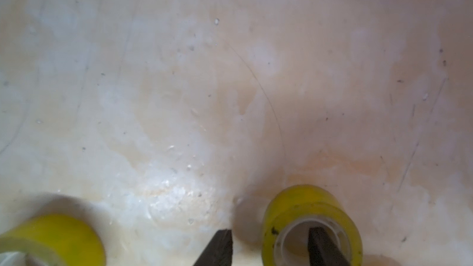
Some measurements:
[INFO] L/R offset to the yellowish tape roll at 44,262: 98 mm to the left
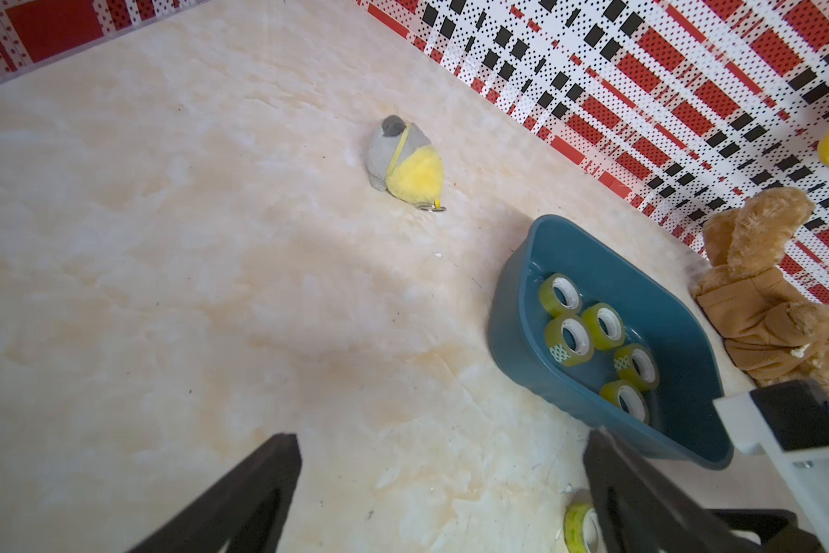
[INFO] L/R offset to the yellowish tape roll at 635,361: 228 mm to the right
